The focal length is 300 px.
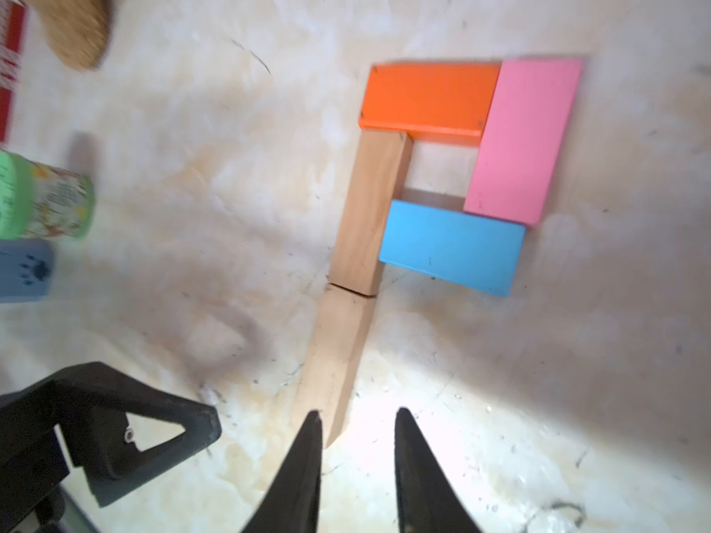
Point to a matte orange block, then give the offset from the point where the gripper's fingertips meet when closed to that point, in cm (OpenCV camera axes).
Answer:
(426,98), offset (3.3, -12.1, 4.1)

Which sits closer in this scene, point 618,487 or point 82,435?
point 618,487

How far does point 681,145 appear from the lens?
11.3 centimetres

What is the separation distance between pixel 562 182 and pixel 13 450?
254mm

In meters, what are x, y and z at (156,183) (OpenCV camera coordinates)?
(-0.161, -0.063, 0.237)

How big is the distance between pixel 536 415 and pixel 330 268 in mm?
110

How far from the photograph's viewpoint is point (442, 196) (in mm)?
147

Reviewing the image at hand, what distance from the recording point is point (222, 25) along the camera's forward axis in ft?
0.70

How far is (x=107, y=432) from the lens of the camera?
0.15m

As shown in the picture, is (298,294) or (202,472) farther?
(202,472)

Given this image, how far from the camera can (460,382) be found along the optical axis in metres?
0.14

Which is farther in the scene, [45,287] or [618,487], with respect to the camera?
[45,287]

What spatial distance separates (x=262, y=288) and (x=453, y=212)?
4.83 inches

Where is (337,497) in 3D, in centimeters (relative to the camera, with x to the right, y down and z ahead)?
(-1.0, 11.7, 16.4)

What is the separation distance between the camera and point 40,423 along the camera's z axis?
0.14m

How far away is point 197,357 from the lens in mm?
211

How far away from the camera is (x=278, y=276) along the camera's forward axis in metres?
0.18

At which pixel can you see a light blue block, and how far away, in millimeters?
[453, 244], 131 millimeters

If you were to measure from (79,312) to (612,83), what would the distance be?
1.337 ft

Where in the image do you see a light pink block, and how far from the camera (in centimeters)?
(522,138), 12.1 centimeters
